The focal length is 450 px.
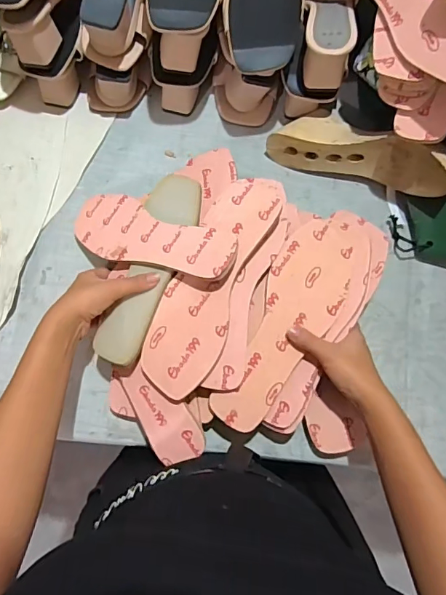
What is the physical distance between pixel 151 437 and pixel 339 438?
0.677ft

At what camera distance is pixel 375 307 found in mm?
589

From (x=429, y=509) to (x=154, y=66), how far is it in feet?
1.853

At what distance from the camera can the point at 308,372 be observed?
1.637 ft

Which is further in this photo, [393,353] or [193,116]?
[193,116]

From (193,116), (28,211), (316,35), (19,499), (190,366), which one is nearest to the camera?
(19,499)

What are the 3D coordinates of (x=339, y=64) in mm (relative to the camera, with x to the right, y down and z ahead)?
(139, -280, 532)

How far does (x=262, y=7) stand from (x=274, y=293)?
0.335 m

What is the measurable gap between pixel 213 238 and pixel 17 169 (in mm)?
326

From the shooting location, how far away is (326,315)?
0.502 m

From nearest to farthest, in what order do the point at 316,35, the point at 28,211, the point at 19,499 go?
the point at 19,499, the point at 316,35, the point at 28,211

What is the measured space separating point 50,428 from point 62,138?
0.412 m

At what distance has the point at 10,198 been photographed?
583 mm

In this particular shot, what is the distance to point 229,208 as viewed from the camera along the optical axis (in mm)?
504

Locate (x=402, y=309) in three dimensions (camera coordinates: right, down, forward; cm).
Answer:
(22.5, 1.3, 59.0)

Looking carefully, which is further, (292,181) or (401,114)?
(292,181)

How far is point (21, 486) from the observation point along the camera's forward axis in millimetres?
362

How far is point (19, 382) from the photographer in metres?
0.401

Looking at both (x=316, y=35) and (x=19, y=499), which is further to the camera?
(x=316, y=35)

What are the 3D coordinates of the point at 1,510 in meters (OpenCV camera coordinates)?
(-0.168, 0.161, 0.338)

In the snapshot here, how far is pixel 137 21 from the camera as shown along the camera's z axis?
53.6cm

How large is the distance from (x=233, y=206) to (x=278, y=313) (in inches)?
5.10

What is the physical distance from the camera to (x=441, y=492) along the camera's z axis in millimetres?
405
